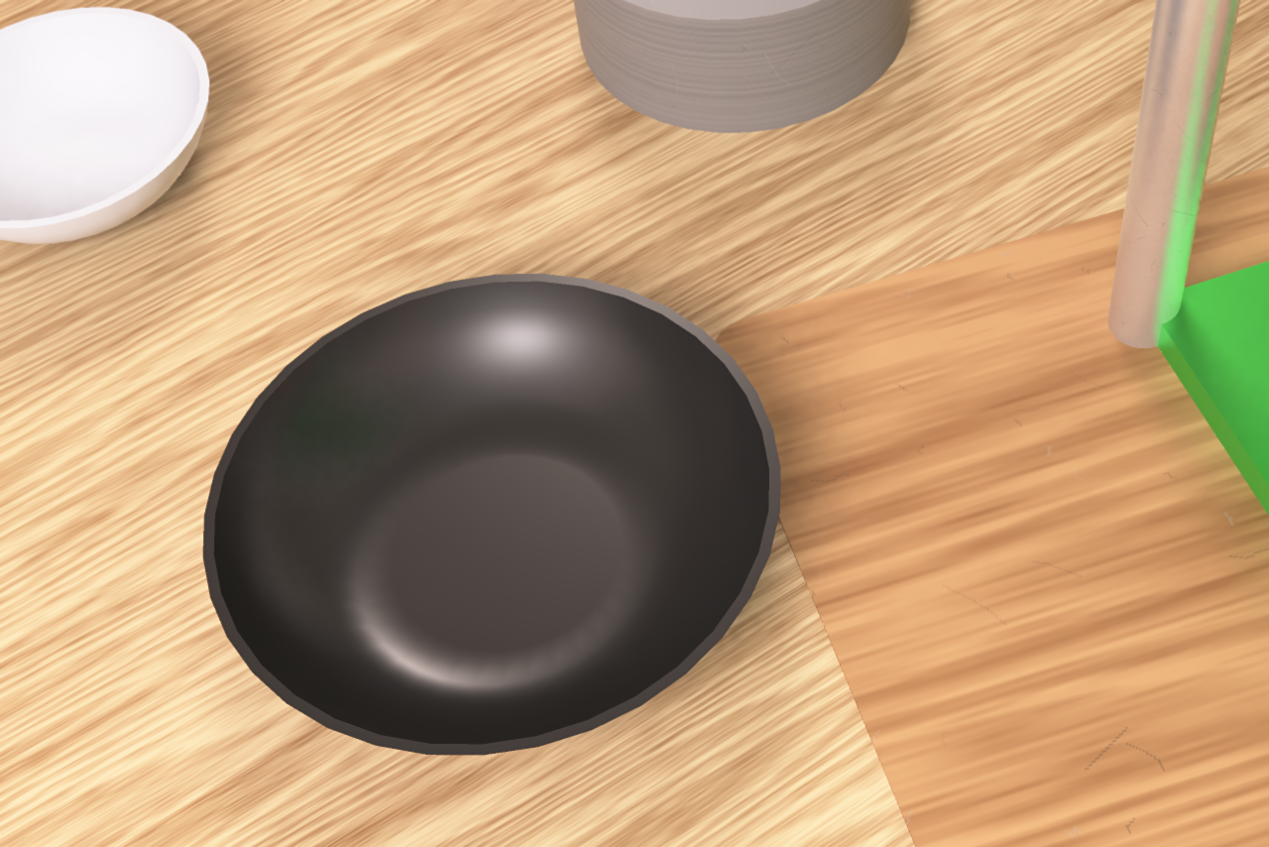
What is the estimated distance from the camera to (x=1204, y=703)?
0.48 metres

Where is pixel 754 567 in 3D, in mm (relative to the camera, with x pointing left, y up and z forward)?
(-30, -36, 478)

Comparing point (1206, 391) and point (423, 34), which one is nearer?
point (1206, 391)

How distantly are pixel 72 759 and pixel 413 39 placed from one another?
0.28 meters

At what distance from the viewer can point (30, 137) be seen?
2.112 ft

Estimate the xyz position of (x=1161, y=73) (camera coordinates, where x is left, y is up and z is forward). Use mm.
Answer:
(-130, 86, 466)

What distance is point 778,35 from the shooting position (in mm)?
585

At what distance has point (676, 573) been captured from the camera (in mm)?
508

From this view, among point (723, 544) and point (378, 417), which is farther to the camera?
point (378, 417)

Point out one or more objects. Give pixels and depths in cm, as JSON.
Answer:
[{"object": "bowl", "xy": [492, 514], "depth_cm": 53.0}]

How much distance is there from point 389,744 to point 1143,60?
0.34 m

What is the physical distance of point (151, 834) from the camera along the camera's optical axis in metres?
0.48

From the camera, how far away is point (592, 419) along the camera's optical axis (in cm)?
54.4

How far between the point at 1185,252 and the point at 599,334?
0.539 ft

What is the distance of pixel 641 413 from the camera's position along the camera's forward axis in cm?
53.8

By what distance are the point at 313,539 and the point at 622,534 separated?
86 millimetres

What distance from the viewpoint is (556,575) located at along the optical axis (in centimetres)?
51.6

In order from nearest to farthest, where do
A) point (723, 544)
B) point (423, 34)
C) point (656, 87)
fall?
point (723, 544)
point (656, 87)
point (423, 34)
